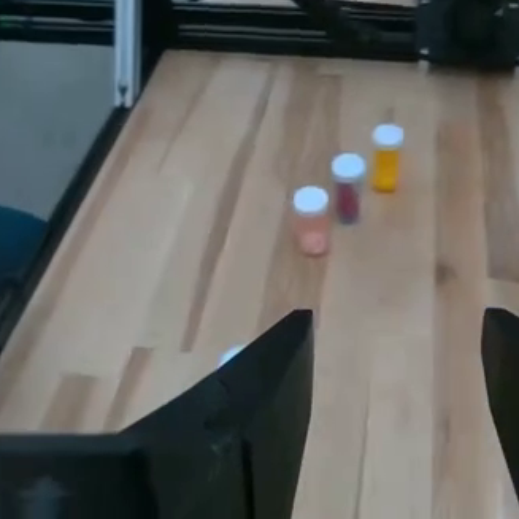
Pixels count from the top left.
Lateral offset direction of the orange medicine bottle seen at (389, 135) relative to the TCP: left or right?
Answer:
Right!
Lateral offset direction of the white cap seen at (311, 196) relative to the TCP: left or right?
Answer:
From what I can see, left.
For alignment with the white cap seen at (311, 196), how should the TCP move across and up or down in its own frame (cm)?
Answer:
You'd move 2.8 cm to the left and 5.2 cm down.
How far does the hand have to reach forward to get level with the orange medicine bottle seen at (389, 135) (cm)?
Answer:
33.6 cm ahead.
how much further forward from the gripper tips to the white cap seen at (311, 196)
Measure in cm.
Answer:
27.8 cm along the approach axis.
